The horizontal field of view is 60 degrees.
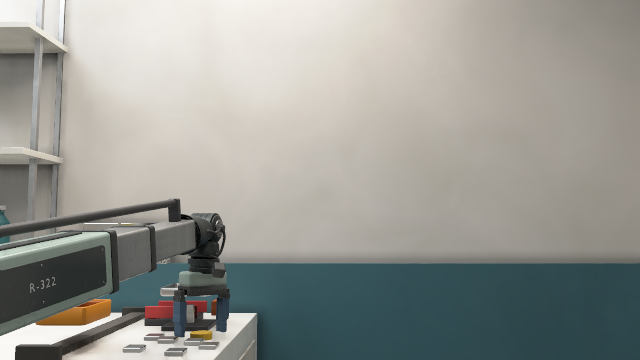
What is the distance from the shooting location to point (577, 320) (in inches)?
62.18

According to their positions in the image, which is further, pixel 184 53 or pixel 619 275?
pixel 184 53

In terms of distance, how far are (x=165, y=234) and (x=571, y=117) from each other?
1271 mm

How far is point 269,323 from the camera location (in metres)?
1.599

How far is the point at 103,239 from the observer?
81.8 cm

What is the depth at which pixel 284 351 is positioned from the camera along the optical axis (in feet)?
5.220

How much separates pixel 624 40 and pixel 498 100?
0.429 m

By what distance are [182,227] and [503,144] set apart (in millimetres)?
1037

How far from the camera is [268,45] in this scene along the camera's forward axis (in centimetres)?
172.8

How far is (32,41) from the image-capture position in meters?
1.637

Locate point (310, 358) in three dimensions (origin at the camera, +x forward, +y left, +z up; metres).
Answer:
(1.588, 0.027, -0.509)

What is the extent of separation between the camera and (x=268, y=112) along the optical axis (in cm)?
170.9

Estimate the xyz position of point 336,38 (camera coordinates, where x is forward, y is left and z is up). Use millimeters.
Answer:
(1725, -51, 438)

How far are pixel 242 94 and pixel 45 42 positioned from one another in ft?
1.949

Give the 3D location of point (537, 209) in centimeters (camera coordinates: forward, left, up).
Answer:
(166.1, -64.9, -8.8)

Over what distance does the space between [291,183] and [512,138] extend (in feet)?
2.236

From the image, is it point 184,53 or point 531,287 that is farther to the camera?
point 184,53

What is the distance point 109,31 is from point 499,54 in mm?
1213

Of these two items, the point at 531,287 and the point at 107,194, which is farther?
the point at 107,194

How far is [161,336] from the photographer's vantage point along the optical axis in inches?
47.38

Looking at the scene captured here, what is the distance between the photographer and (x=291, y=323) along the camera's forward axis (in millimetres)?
1598
